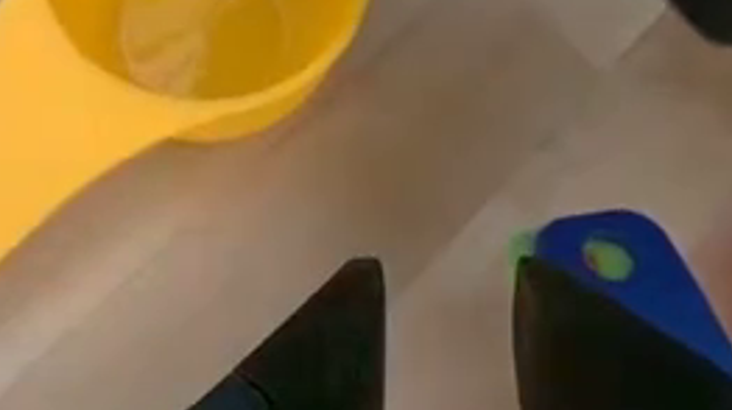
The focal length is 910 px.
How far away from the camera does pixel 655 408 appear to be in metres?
0.070

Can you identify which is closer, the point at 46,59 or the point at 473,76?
the point at 46,59

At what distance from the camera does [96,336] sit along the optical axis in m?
0.206

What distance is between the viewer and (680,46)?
0.257 metres

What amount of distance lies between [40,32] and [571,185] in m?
0.136

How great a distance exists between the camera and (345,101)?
9.17 inches

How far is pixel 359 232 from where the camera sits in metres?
0.224

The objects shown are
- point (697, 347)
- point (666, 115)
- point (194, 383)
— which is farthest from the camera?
point (666, 115)

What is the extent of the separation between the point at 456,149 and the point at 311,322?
0.503 ft

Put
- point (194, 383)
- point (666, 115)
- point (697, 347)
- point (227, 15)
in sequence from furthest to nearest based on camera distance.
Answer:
point (666, 115), point (227, 15), point (194, 383), point (697, 347)

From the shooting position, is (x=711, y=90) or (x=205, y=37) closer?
(x=205, y=37)

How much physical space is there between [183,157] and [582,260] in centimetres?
9.9

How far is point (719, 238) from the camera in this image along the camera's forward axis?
0.796 feet

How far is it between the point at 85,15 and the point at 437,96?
0.091 metres

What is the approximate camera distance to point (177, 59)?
0.732 feet

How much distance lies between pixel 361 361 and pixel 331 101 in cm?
15.9

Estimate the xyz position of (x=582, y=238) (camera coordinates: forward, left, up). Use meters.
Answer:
(0.186, -0.044, -0.007)

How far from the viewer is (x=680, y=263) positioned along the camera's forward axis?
0.185m

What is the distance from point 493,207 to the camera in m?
0.233

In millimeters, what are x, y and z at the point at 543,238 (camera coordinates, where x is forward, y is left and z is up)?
(186, -36, -6)

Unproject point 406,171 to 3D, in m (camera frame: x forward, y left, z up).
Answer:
(0.231, -0.010, 0.009)

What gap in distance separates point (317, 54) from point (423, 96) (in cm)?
4.4

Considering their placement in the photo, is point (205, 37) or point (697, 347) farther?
point (205, 37)
